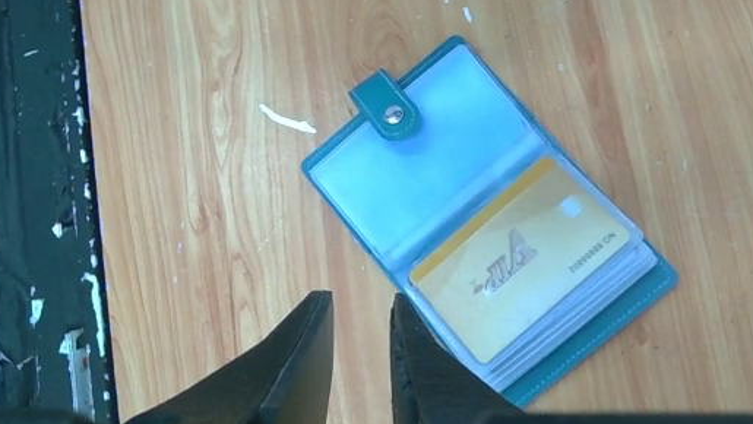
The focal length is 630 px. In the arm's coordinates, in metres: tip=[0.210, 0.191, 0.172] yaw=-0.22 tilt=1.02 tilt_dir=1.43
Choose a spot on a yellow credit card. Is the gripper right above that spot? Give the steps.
Yellow credit card: pixel (544, 236)
Where the gripper would land: (409, 315)
Error right in the image: about 0.063 m
Error up in the image: about 0.035 m
Image right, in the arm's axes = (cos(yaw), sin(yaw)) = (cos(-0.22), sin(-0.22)) = (0.976, -0.218)
Image up, in the arm's axes = (-sin(yaw), cos(yaw)) = (0.218, 0.976)
Move = error right * image right + error up * image up = 0.063 * (0.976, -0.218) + 0.035 * (0.218, 0.976) = (0.069, 0.020) m
Target = tip + move = (0.210, 0.191) + (0.069, 0.020) = (0.279, 0.211) m
Distance to move = sqrt(0.069^2 + 0.020^2) = 0.072 m
Lined up (within 0.02 m)? 0.072 >= 0.02, so no
